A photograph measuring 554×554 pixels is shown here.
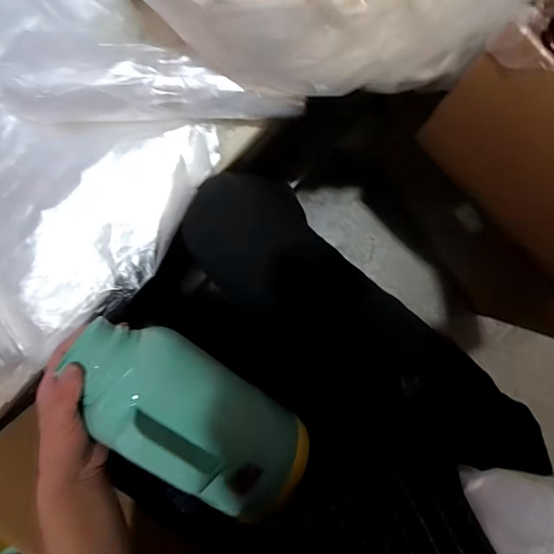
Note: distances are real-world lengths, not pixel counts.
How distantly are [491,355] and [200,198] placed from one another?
934 millimetres

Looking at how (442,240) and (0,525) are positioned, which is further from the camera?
(442,240)

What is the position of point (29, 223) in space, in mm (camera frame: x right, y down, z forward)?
(-306, -66, 513)

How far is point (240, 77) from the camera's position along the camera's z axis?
0.444 metres

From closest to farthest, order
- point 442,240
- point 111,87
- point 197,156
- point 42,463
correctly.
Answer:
point 42,463 → point 111,87 → point 197,156 → point 442,240

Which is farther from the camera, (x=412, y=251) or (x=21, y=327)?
(x=412, y=251)

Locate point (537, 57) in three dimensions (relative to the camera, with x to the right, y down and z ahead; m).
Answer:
(0.200, -0.169, 0.315)

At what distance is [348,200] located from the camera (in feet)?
3.617

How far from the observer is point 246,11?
0.363 metres

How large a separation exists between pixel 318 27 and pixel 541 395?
1.053 metres

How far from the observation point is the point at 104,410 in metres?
0.391

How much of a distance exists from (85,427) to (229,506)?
0.170m

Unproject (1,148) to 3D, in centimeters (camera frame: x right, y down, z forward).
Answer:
(-33.4, -15.6, 50.5)

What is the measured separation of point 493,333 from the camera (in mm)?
1076

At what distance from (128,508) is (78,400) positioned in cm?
32.4

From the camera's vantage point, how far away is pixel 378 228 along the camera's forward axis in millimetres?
1104

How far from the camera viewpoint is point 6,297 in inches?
21.17

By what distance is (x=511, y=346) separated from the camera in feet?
3.472

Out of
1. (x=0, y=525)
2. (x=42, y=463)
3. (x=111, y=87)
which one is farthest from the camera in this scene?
(x=0, y=525)

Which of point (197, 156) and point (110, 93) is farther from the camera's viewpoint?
point (197, 156)

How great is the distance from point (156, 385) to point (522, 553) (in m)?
0.318

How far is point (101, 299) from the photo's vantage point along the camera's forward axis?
0.531 meters

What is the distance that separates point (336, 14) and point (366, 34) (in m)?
0.034
